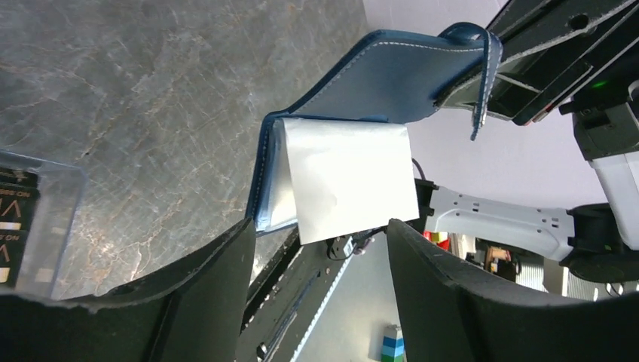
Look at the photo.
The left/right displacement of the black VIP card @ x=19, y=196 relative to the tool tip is 0.185 metres left.
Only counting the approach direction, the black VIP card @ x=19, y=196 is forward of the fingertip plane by 0.039 metres.
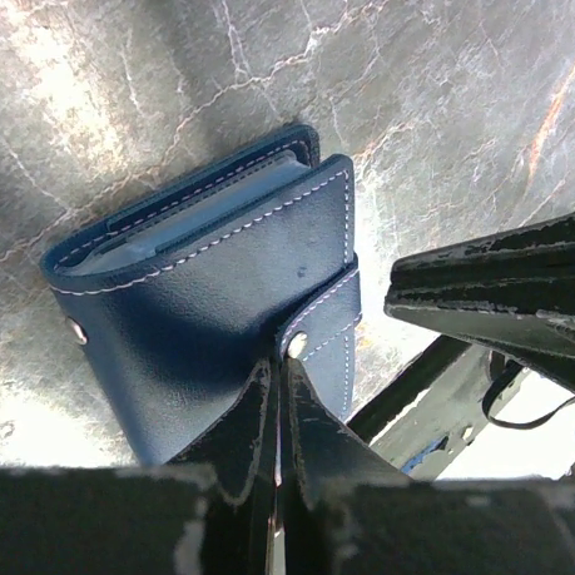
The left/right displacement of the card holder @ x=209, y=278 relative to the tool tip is 0.016 metres left.
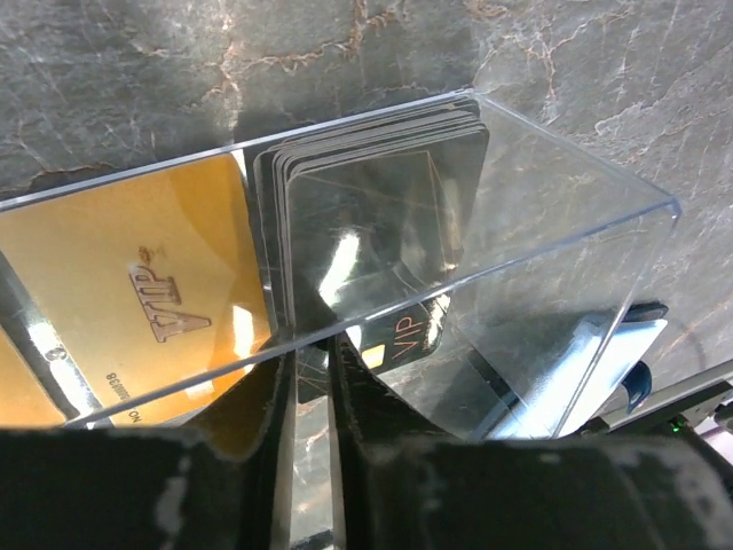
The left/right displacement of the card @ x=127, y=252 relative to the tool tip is 0.045 metres left.
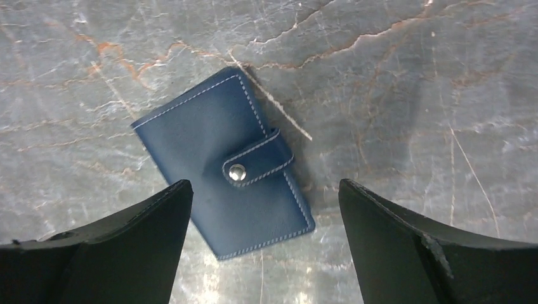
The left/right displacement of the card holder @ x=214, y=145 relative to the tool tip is 0.030 metres left.
